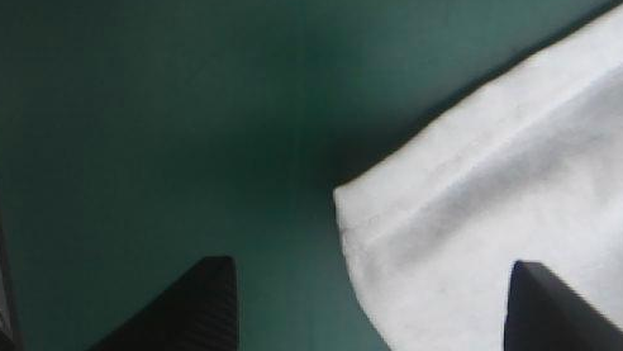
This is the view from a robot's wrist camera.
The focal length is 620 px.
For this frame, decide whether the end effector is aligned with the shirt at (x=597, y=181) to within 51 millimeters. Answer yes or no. no
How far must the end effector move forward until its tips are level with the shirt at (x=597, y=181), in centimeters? 6.4 centimeters
